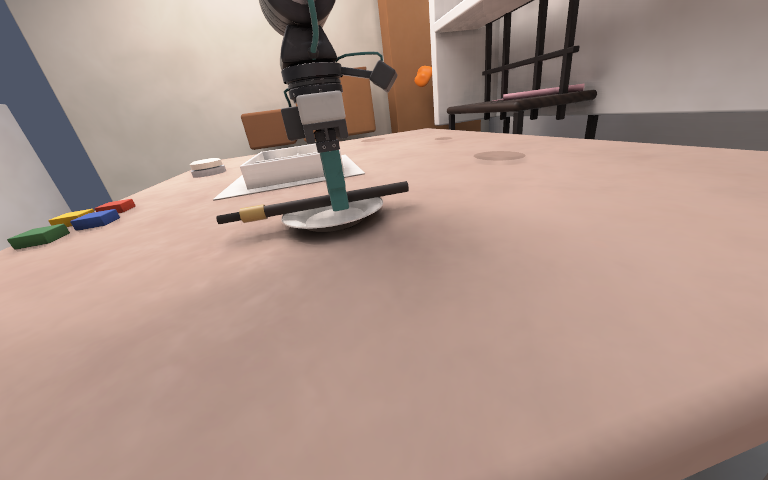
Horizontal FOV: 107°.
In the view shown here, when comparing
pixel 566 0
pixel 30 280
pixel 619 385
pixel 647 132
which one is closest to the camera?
pixel 619 385

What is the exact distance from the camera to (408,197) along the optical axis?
460 mm

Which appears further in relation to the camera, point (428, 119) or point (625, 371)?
point (428, 119)

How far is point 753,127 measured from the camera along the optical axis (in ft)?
3.376

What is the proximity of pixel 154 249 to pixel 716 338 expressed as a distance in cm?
54.6

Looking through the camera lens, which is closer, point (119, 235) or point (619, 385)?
point (619, 385)

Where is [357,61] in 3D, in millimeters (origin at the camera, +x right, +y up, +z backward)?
(-197, 1327, -2118)

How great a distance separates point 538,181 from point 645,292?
0.974ft

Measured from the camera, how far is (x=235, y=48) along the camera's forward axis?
1919mm

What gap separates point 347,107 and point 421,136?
2.654 ft

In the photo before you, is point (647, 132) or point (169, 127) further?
point (169, 127)

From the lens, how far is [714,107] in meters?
0.849

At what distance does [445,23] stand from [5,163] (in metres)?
2.676

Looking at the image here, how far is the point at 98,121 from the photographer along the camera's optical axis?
1.893 meters

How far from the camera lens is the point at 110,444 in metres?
0.141

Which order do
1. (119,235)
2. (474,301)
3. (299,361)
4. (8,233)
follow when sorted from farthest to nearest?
(8,233)
(119,235)
(474,301)
(299,361)

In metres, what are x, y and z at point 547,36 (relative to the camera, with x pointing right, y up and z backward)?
(0.774, 0.963, -1.348)

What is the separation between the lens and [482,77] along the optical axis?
1.724 m

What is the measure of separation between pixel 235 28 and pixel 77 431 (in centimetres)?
243.0

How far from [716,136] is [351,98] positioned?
177.7 centimetres

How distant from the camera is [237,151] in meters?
2.153

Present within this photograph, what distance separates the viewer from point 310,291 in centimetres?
24.4

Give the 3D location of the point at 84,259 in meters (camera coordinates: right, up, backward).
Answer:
(-0.407, -0.026, -0.387)
